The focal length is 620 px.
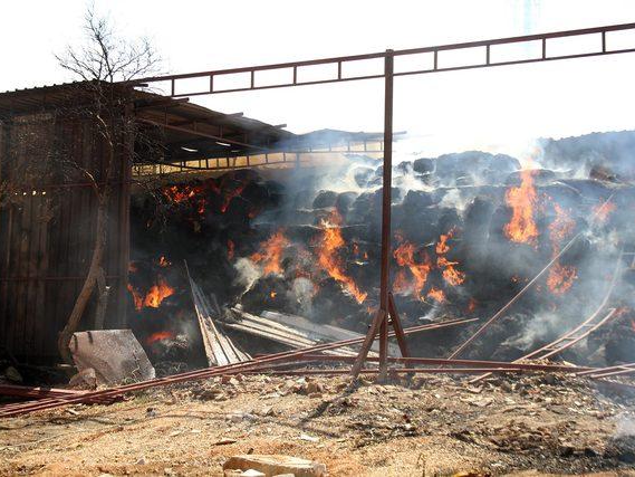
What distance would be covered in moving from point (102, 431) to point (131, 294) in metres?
8.67

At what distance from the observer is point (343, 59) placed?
1074 cm

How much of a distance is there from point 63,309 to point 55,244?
1.70m

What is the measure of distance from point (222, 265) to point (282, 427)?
11370 millimetres

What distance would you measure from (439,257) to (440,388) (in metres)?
7.11

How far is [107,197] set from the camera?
1484cm

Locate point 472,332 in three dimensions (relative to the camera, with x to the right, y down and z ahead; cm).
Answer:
(349, 211, 1387)

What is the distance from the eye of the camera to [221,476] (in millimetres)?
5697

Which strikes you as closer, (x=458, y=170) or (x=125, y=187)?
(x=125, y=187)

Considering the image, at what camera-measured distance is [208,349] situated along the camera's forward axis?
562 inches

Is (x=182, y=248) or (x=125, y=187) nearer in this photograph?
(x=125, y=187)

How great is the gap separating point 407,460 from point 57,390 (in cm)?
693

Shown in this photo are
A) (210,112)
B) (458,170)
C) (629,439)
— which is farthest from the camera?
(458,170)

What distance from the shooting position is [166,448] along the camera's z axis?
685cm

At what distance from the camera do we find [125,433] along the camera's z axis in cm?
780

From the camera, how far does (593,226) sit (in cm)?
1543

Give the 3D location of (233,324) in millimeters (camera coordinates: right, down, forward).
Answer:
(-2085, 2143, 15504)

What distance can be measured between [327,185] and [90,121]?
969 centimetres

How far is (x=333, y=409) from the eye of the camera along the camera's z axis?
322 inches

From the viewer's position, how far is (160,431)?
7714 millimetres

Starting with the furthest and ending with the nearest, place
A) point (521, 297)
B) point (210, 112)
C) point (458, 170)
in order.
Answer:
point (458, 170) → point (210, 112) → point (521, 297)

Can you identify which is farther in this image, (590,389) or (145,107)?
(145,107)

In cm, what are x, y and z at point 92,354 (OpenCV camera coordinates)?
(-440, 227, 1220)
